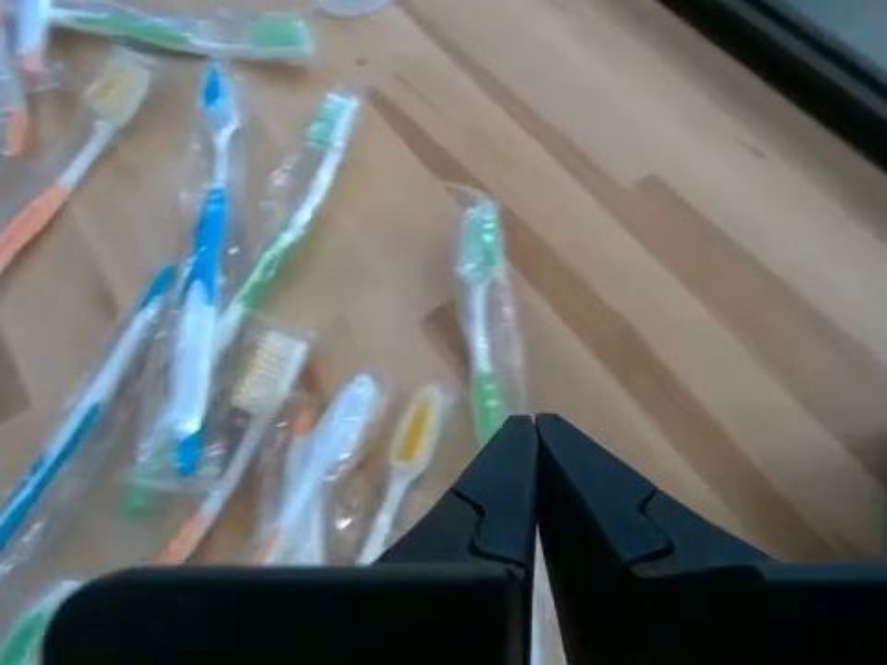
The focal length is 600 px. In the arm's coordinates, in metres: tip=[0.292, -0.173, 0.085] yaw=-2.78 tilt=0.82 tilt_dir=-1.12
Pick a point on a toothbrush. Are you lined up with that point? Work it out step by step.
Toothbrush: pixel (72, 435)
Where the gripper would land if lowered straight down: (546, 517)
Offset right in the picture: about -0.161 m
Offset up in the picture: about 0.027 m
Picture right, in the arm's axes = (cos(yaw), sin(yaw)) = (cos(-2.78), sin(-2.78)) = (-0.935, -0.354)
Picture up, in the arm's axes = (-sin(yaw), cos(yaw)) = (0.354, -0.935)
Move = offset right * picture right + offset up * picture up = -0.161 * (-0.935, -0.354) + 0.027 * (0.354, -0.935) = (0.160, 0.032) m
New position = tip + move = (0.292, -0.173) + (0.160, 0.032) = (0.452, -0.141) m
Distance to move = sqrt(0.160^2 + 0.032^2) = 0.163 m
Lined up (within 0.02 m)? 0.163 >= 0.02, so no
